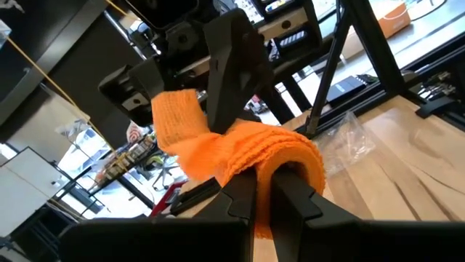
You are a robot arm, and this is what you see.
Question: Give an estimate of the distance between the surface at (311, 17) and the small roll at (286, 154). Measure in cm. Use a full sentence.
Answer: The distance from the surface at (311, 17) to the small roll at (286, 154) is 12.4 cm.

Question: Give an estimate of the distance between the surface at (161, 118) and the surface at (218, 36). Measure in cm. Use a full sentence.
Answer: The distance from the surface at (161, 118) to the surface at (218, 36) is 6.5 cm.

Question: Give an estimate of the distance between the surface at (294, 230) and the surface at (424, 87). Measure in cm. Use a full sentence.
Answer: The distance from the surface at (294, 230) to the surface at (424, 87) is 63.9 cm.

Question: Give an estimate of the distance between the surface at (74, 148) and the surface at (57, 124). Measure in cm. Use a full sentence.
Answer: The distance from the surface at (74, 148) to the surface at (57, 124) is 43.3 cm.

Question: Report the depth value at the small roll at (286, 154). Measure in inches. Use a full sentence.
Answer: Seen from the camera, the small roll at (286, 154) lies at a depth of 3.5 in.

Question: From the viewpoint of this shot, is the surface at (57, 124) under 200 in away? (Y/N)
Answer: Y

